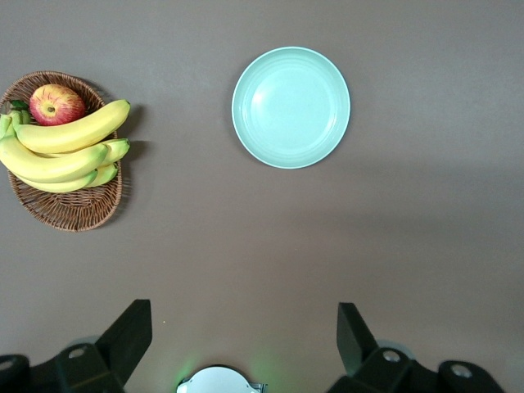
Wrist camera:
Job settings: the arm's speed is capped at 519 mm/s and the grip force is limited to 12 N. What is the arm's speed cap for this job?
519 mm/s

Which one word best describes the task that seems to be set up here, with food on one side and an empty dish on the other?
Serving

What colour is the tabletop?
The tabletop is grey.

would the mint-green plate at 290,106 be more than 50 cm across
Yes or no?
No

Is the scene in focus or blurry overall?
Mostly in focus

